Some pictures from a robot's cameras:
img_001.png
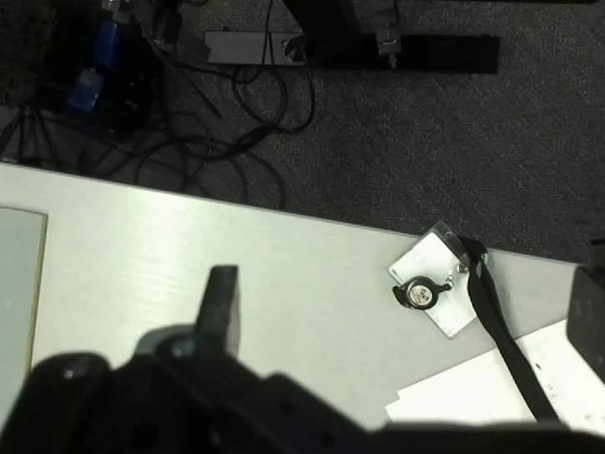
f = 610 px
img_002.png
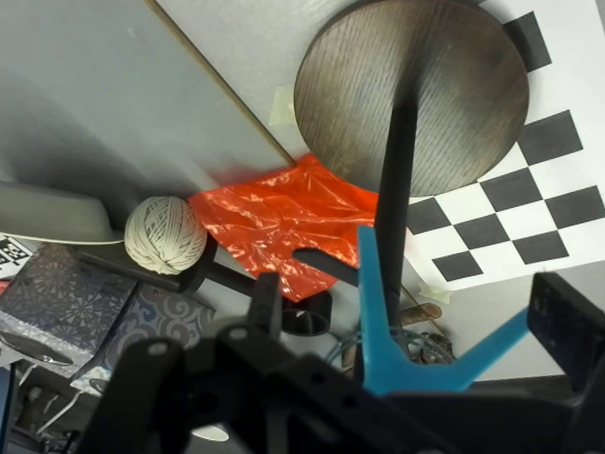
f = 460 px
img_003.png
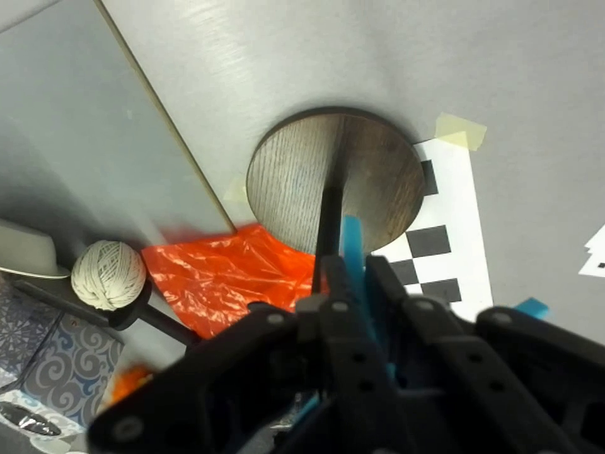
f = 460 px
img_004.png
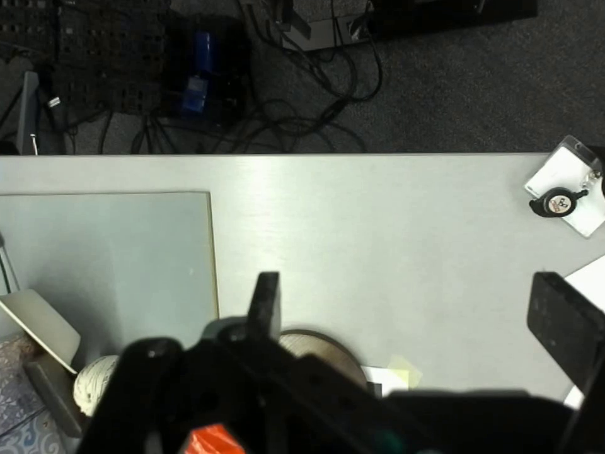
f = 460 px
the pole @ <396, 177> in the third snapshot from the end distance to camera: 28.1 centimetres
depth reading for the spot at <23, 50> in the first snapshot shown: 101.4 centimetres
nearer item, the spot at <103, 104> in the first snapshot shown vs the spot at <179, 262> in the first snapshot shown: the spot at <179, 262> in the first snapshot shown
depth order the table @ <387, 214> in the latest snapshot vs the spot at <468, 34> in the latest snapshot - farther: the spot at <468, 34> in the latest snapshot
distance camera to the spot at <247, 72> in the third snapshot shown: 38.7 centimetres
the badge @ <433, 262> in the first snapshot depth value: 57.0 centimetres
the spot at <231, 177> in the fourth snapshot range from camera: 57.4 centimetres
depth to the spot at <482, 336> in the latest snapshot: 52.4 centimetres
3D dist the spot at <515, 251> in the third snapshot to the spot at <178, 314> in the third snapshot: 38.4 centimetres
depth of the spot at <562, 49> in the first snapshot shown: 123.3 centimetres
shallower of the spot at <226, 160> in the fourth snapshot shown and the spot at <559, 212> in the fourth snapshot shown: the spot at <559, 212> in the fourth snapshot shown
